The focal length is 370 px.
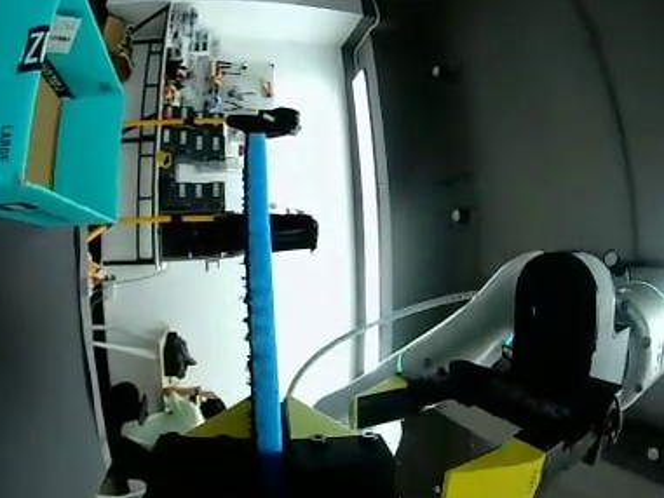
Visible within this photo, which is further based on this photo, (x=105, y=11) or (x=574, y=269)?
(x=105, y=11)

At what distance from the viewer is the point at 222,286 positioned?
119.92 inches

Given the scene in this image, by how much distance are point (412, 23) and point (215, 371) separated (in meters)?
3.89

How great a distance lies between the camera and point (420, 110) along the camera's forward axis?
3406 mm

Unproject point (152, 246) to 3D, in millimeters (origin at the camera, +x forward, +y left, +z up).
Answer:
(2446, 1295, 24)

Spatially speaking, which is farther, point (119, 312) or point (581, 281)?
point (119, 312)

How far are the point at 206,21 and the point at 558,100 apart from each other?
3027 millimetres

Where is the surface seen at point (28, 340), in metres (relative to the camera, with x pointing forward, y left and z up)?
(0.459, 0.514, -0.158)

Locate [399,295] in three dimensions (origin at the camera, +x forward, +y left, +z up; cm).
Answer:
(325.5, -61.5, -40.8)

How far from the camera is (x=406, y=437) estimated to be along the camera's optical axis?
3.25 metres

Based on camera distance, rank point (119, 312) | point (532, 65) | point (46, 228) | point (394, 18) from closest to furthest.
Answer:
point (46, 228), point (532, 65), point (119, 312), point (394, 18)

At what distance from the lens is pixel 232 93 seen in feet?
10.48

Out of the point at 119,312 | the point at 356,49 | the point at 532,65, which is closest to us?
the point at 532,65

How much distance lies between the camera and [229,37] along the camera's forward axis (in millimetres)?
3161

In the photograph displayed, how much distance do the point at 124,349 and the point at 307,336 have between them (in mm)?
1626

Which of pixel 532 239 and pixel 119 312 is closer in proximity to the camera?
pixel 532 239

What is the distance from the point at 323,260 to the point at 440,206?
48.34 inches

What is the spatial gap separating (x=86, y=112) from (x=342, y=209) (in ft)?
9.82

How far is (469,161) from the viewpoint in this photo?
3073 mm

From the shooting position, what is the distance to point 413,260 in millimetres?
3326

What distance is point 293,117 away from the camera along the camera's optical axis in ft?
8.65

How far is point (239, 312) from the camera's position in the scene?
3.09m

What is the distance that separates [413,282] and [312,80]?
7.313 feet
